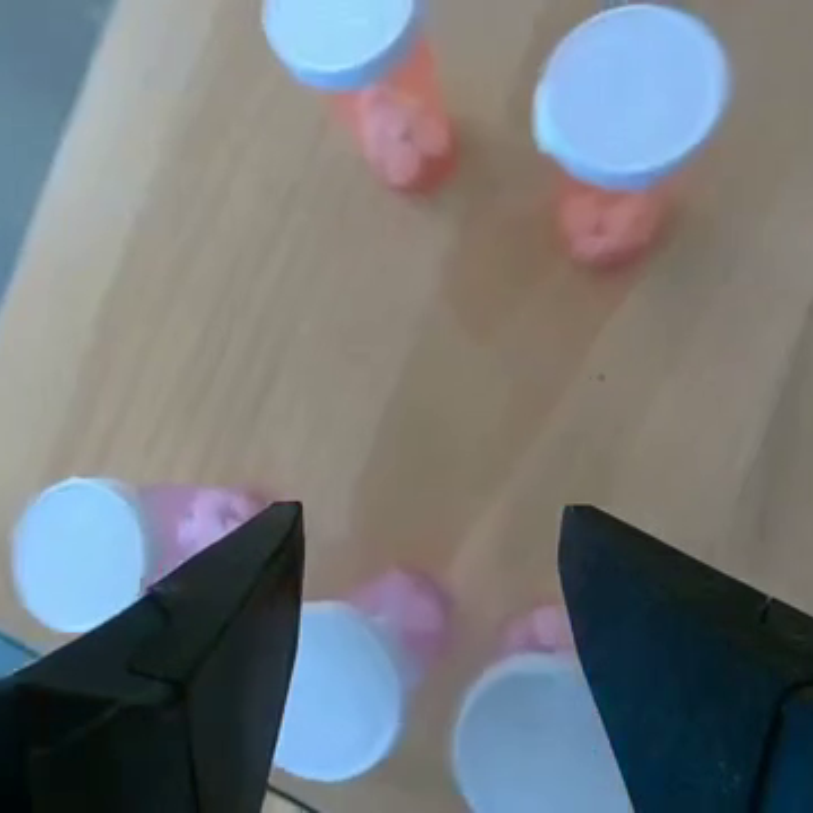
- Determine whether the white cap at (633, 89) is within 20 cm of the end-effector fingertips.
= yes
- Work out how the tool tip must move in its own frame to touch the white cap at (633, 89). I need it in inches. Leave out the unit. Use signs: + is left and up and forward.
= [-1.1, +2.5, +0.8]
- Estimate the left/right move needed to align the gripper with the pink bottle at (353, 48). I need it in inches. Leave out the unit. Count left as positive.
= +0.6
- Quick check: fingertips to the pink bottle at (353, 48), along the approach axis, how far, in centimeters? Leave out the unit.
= 3.9
